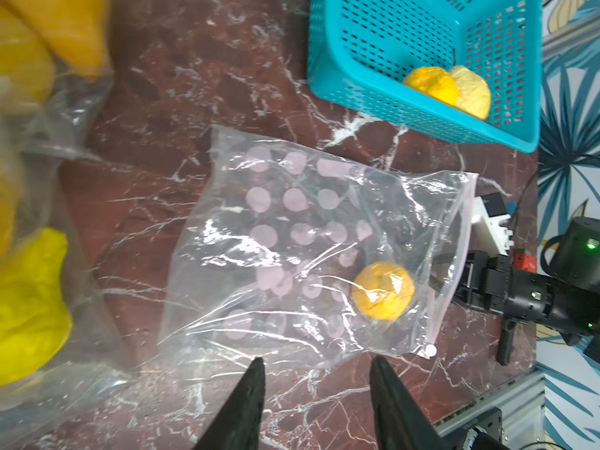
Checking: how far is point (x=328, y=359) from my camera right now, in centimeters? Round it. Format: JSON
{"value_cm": 31}
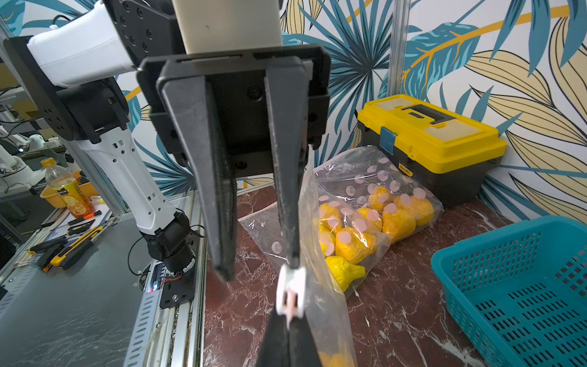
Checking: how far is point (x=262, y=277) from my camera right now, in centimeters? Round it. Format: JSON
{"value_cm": 50}
